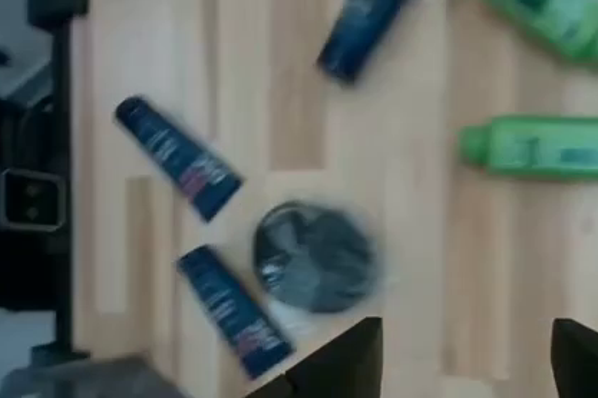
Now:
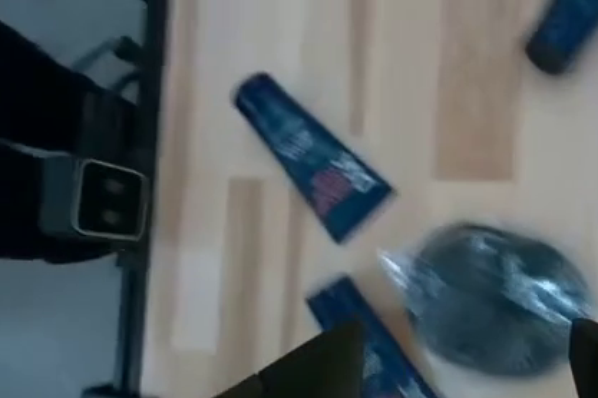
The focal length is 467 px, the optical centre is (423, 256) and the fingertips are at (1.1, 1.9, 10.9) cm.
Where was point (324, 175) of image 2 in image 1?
[190, 172]
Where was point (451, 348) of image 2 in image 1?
[285, 295]
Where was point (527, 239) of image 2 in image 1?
[333, 212]
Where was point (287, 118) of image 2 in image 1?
[157, 129]
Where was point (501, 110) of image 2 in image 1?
[314, 116]
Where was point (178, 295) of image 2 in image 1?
[95, 271]
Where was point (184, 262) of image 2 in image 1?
[98, 246]
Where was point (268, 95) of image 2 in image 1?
[142, 112]
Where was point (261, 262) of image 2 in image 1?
[153, 241]
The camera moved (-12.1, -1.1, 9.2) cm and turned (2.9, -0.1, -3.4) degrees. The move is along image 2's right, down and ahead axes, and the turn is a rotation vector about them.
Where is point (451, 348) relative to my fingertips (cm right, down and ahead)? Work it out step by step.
Same point in image 1: (285, 295)
Lens distortion: small
With the camera's turn undone = (285, 295) rotated by (-2.9, 0.1, 3.4) degrees = (282, 311)
Shift in x = 282 - 451 = -169 px
Pixels from centre = 282 - 423 = -141 px
Depth = (focal length * move right - pixels from centre * move ahead) / shift = (467 * (-12.1) - (-141) * 9.2) / (-169) = (-5650.7 - (-1297.2)) / (-169) = -4353.5 / (-169) = 25.8 cm
Right of the camera = (x - centre x) * depth / focal length = (451 - 423) * 25.8 / 467 = 1.5 cm
Down from the camera = (y - centre y) * depth / focal length = (348 - 256) * 25.8 / 467 = 5.1 cm
From the fingertips = (right, down, depth) - fingertips = (1.5, 5.1, 25.8) - (1.1, 1.9, 10.9) = (0.4, 3.2, 14.9) cm
If I closed now, would that point be between the fingertips? no
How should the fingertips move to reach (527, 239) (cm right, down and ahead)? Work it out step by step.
Same point in image 1: (333, 212)
Lens distortion: small
With the camera's turn undone = (333, 212) rotated by (-2.9, 0.1, 3.4) degrees = (336, 231)
Shift in x = 336 - 527 = -191 px
Pixels from centre = 336 - 423 = -87 px
Depth = (focal length * move right - pixels from centre * move ahead) / shift = (467 * (-12.1) - (-87) * 9.2) / (-191) = (-5650.7 - (-800.4)) / (-191) = -4850.3 / (-191) = 25.4 cm
Right of the camera = (x - centre x) * depth / focal length = (527 - 423) * 25.4 / 467 = 5.7 cm
Down from the camera = (y - centre y) * depth / focal length = (239 - 256) * 25.4 / 467 = -0.9 cm
From the fingertips = (right, down, depth) - fingertips = (5.7, -0.9, 25.4) - (1.1, 1.9, 10.9) = (4.6, -2.8, 14.5) cm
If I closed now, would that point be between the fingertips? no
